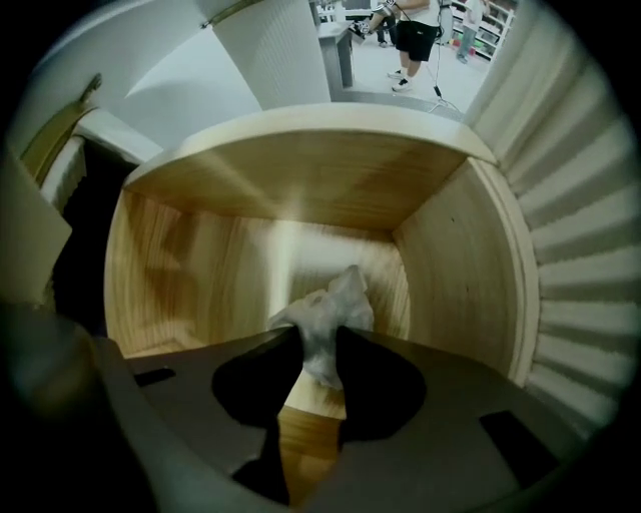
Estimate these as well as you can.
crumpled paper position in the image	334,306
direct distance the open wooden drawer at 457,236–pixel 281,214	120 mm.
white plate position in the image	White plate not found.
